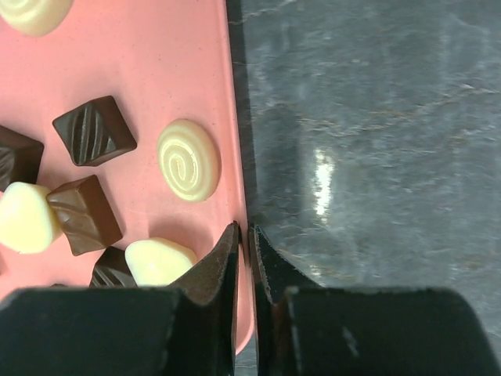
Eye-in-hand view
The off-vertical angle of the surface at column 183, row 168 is 83 degrees.
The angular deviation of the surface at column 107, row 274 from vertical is 75 degrees.
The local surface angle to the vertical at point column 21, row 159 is 1 degree.
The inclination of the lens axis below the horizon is 76 degrees.
